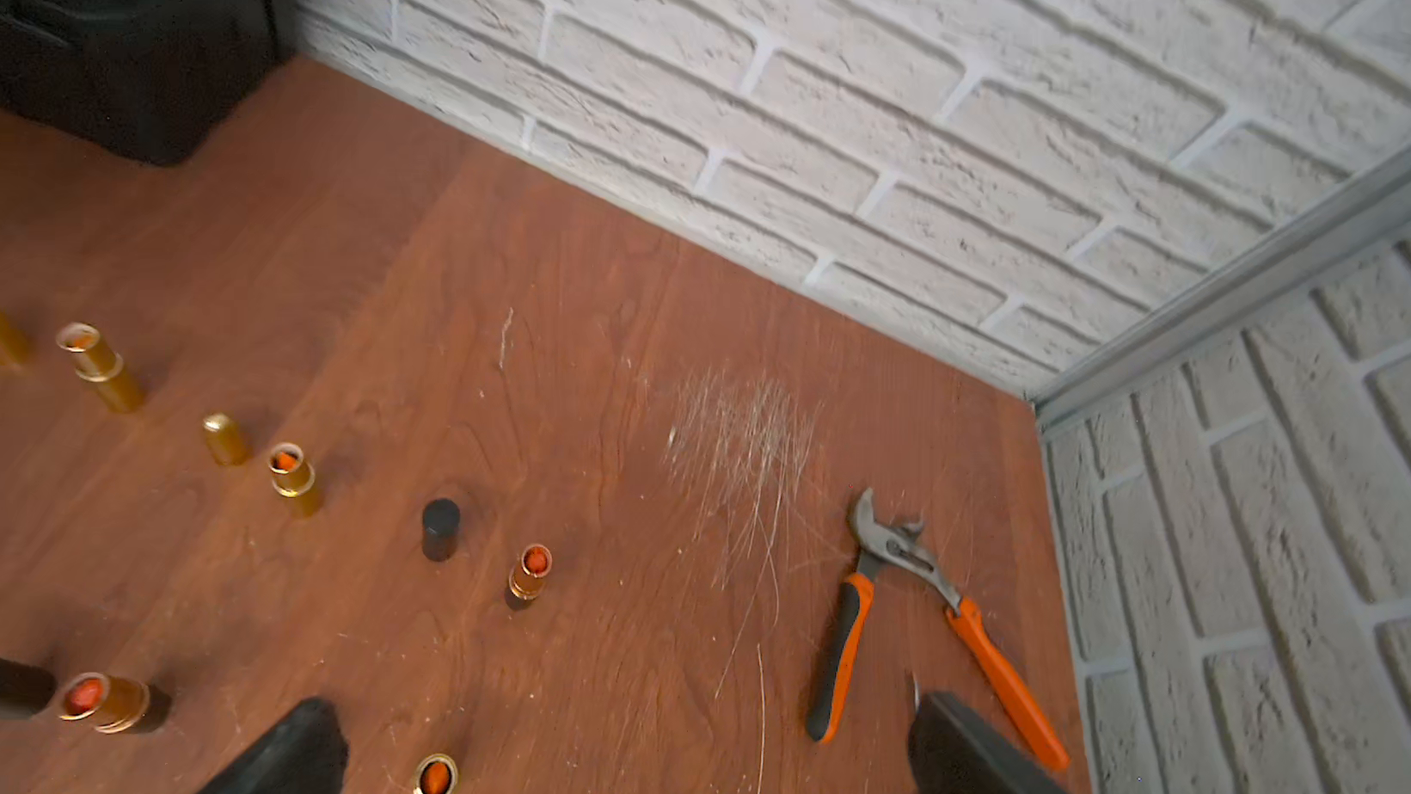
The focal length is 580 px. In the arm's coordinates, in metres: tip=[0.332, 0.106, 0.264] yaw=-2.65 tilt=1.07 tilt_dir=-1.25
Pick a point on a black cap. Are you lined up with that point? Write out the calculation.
Black cap: pixel (441, 529)
Going straight down, the gripper lands at: (488, 782)
Error right in the image ≈ -0.044 m
Error up in the image ≈ 0.105 m
Image right, in the arm's axes = (cos(yaw), sin(yaw)) = (cos(-2.65), sin(-2.65)) = (-0.882, -0.472)
Image up, in the arm's axes = (-sin(yaw), cos(yaw)) = (0.472, -0.882)
Move = error right × image right + error up × image up = -0.044 × (-0.882, -0.472) + 0.105 × (0.472, -0.882) = (0.088, -0.072) m
New position = tip + move = (0.332, 0.106) + (0.088, -0.072) = (0.420, 0.034) m
Distance to move = √(0.088² + (-0.072)²) = 0.114 m
Lined up (within 0.02 m)? 0.114 ≥ 0.02, so no
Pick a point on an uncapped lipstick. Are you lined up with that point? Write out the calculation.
Uncapped lipstick: pixel (530, 570)
Going straight down, the gripper lands at: (488, 782)
Error right in the image ≈ 0.003 m
Error up in the image ≈ 0.087 m
Image right, in the arm's axes = (cos(yaw), sin(yaw)) = (cos(-2.65), sin(-2.65)) = (-0.882, -0.472)
Image up, in the arm's axes = (-sin(yaw), cos(yaw)) = (0.472, -0.882)
Move = error right × image right + error up × image up = 0.003 × (-0.882, -0.472) + 0.087 × (0.472, -0.882) = (0.038, -0.078) m
New position = tip + move = (0.332, 0.106) + (0.038, -0.078) = (0.370, 0.028) m
Distance to move = √(0.038² + (-0.078)²) = 0.087 m
Lined up (within 0.02 m)? 0.087 ≥ 0.02, so no
